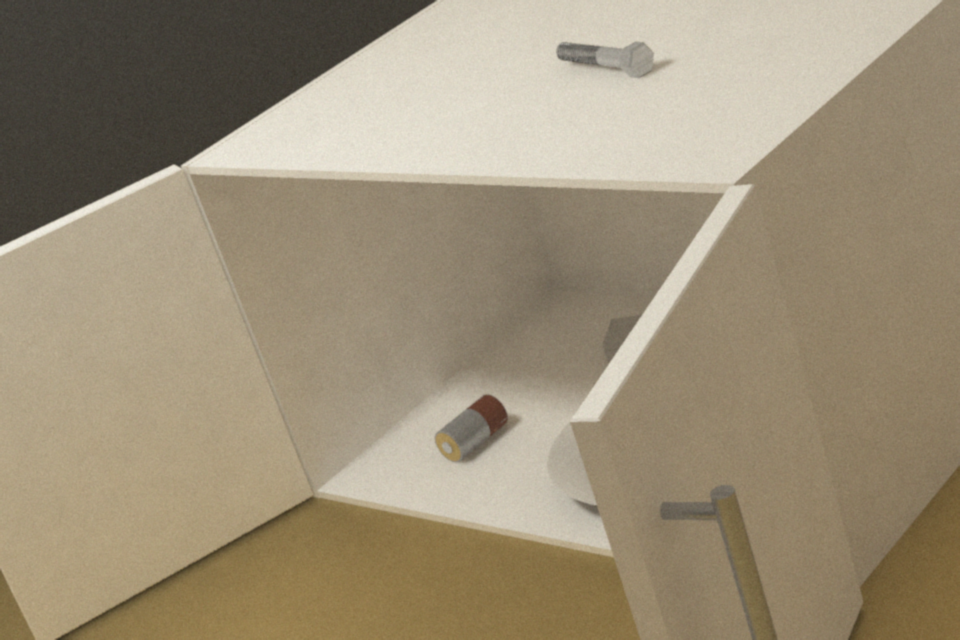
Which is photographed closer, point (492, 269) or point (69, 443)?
point (69, 443)

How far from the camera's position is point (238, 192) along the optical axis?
4.153ft

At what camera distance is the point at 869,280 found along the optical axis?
1046 millimetres

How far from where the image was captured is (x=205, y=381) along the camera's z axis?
1.279 m

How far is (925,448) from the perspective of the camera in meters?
1.107

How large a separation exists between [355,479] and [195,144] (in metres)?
0.601

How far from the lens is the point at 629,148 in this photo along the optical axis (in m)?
1.027

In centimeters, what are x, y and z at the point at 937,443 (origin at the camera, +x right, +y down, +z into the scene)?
(27.2, 7.3, 111.7)

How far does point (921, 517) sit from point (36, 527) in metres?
0.572

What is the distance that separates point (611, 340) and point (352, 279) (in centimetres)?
19.4

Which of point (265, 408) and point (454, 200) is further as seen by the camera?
point (454, 200)

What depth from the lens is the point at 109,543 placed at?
1.275m

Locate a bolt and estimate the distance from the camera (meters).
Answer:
(624, 59), 1.117 meters

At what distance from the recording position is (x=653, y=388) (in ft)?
2.691

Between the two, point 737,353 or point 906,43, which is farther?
point 906,43

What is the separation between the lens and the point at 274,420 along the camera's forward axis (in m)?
1.312

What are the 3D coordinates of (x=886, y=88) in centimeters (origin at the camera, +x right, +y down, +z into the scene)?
(22.6, -12.8, 104.4)

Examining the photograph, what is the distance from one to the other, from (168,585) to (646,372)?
22.96 inches
